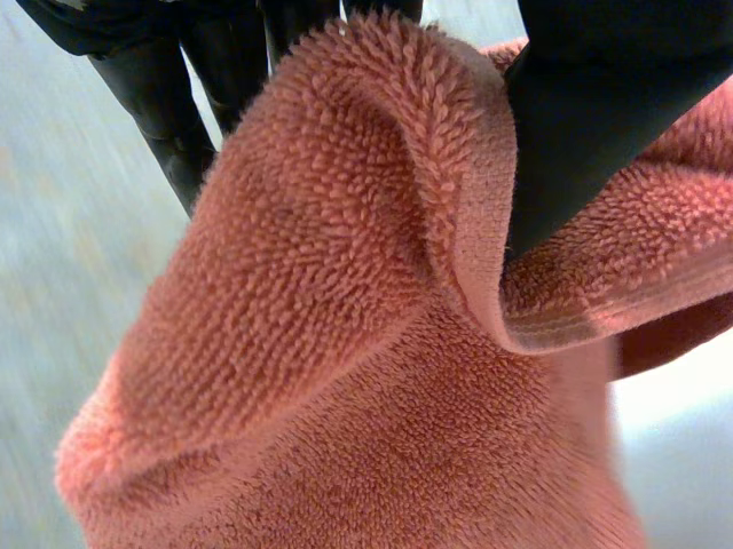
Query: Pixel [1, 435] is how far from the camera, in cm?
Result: Pixel [1, 435] sits 50.4 centimeters from the camera.
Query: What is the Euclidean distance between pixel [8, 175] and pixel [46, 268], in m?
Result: A straight line from pixel [8, 175] to pixel [46, 268] would be 0.124 meters long.
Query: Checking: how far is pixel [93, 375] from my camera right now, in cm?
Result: In this image, the depth of pixel [93, 375] is roughly 53.4 centimeters.
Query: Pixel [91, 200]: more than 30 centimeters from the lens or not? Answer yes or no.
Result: Yes
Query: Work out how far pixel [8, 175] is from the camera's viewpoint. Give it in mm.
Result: Relative to the camera, pixel [8, 175] sits at a depth of 545 millimeters.
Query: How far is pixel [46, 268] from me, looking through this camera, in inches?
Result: Pixel [46, 268] has a depth from the camera of 21.2 inches.
